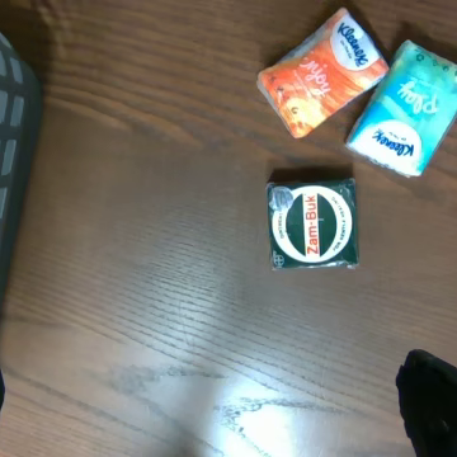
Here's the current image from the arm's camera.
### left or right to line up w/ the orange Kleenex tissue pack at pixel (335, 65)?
right

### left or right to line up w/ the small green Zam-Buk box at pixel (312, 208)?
right

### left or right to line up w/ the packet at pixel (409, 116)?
right

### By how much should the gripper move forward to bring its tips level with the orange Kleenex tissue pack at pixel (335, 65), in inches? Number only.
9

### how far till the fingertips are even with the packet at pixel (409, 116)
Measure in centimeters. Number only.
20

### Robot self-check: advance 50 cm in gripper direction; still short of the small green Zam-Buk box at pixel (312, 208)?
no

